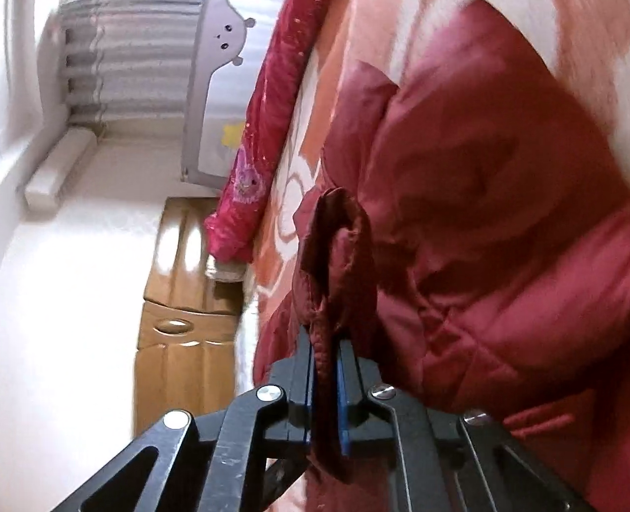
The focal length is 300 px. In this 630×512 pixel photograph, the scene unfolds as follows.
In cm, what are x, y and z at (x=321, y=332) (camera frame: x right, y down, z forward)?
(0.2, 2.7, 10.4)

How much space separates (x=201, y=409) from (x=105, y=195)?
5.092 ft

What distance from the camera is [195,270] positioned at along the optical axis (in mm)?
1526

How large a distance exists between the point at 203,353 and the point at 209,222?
2.128 feet

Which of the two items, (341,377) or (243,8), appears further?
(243,8)

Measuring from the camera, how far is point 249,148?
39.22 inches

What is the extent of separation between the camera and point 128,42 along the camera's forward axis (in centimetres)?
140.6

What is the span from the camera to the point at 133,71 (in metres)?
1.610

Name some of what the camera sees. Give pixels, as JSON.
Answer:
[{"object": "dark red quilted jacket", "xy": [487, 222]}]

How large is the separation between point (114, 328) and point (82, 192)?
3.627 ft

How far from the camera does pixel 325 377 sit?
3.80 inches

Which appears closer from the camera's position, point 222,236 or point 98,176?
point 222,236

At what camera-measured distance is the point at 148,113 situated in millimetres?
1925

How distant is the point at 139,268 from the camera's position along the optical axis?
4.885ft

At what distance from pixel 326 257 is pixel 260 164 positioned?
0.927 m

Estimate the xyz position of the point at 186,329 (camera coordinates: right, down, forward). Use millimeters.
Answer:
(-611, 348, 1323)

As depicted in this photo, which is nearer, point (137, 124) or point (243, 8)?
point (243, 8)

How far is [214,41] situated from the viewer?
42.72 inches
